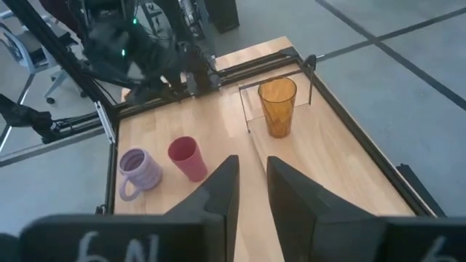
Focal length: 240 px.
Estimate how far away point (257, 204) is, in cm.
61.0
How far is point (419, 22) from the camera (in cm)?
220.3
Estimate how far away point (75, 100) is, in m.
2.357
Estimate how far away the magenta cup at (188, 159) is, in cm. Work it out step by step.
True size ~ 6.3 cm
Edge pixels: (176, 165), (200, 154)
Size in pixels = sqrt((200 - 176)**2 + (165 - 154)**2) = 26 px
Depth = focal length * true size / size in pixels = 240 * 6.3 / 26 = 58.2 cm
